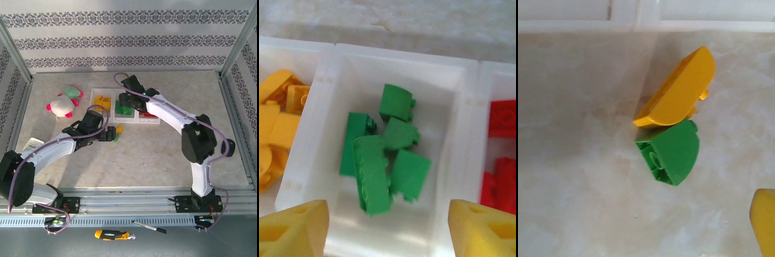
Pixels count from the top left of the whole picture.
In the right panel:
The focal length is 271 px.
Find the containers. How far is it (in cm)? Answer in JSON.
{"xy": [530, 1], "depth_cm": 14.3}
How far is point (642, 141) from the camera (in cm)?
17.3
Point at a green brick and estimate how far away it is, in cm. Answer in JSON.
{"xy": [669, 151], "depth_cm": 16.0}
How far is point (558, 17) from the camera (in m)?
0.149
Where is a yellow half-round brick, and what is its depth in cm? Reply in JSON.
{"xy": [676, 90], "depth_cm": 16.8}
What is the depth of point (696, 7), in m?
0.168
